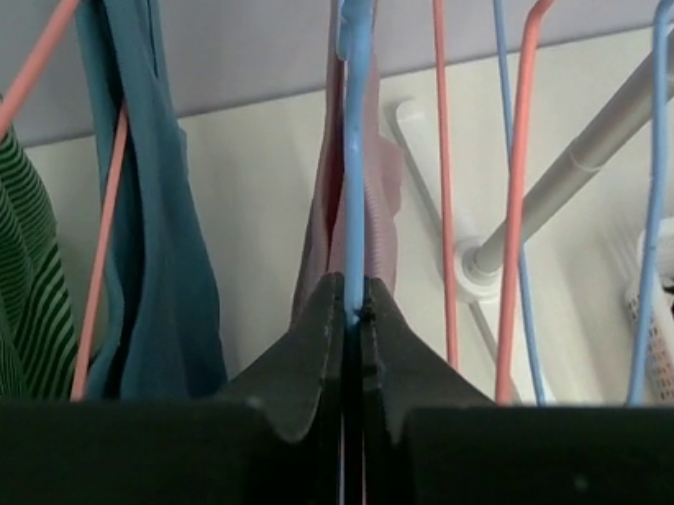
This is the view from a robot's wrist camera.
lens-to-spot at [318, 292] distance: 12.7 centimetres.
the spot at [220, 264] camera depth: 58.2 centimetres.
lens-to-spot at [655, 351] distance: 54.9 centimetres.
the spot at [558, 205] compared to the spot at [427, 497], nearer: The spot at [427, 497].
